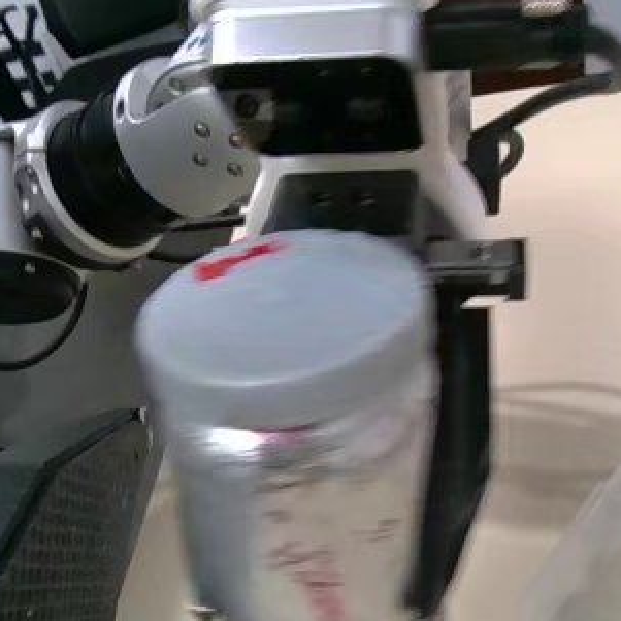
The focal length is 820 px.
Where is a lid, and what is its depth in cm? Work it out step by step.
Position in the image: (283, 329)
Endpoints: (141, 359), (430, 301)
Span in pixels = √((430 - 141)² + (359 - 301)²) = 295 px
Actual span ≈ 4.3 cm
Depth = focal length × actual span / span in pixels = 820 × 4.3 / 295 = 12.0 cm
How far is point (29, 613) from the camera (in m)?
0.066
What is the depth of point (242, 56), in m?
0.148
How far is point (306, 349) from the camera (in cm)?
11.2
